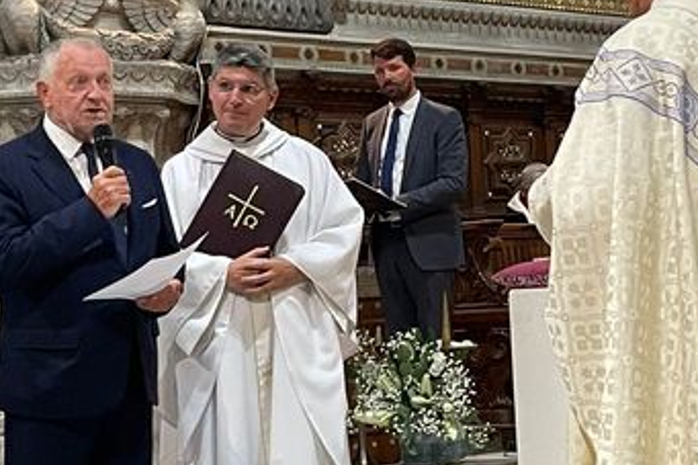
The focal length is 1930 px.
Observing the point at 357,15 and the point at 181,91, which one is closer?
the point at 181,91

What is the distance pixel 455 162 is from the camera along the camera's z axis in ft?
24.6

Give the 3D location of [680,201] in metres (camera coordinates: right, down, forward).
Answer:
(0.61, -0.06, 3.54)

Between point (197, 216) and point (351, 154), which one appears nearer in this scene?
point (197, 216)

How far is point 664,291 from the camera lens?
3.56 m

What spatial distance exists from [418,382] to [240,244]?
0.87m

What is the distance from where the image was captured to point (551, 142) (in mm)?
11585

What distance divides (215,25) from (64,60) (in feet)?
16.0

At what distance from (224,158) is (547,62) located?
245 inches

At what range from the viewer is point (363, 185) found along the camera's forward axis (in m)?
7.09

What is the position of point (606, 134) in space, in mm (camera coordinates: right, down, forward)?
(479, -183, 3583)

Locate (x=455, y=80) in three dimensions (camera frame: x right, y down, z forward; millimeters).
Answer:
(609, -866, 11042)

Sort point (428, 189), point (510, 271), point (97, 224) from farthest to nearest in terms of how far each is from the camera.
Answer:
point (428, 189) > point (510, 271) > point (97, 224)

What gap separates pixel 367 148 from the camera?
7743 mm

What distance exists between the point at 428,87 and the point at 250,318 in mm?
5699

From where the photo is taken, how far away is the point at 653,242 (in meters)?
3.57

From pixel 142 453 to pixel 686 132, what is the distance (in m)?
1.92

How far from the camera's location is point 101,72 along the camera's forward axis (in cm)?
482

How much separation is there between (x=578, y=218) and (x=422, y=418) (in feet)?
7.57

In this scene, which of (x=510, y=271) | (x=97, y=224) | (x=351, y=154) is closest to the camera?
(x=97, y=224)

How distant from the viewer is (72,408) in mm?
4694

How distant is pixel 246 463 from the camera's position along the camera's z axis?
530 centimetres

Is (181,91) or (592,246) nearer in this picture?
(592,246)
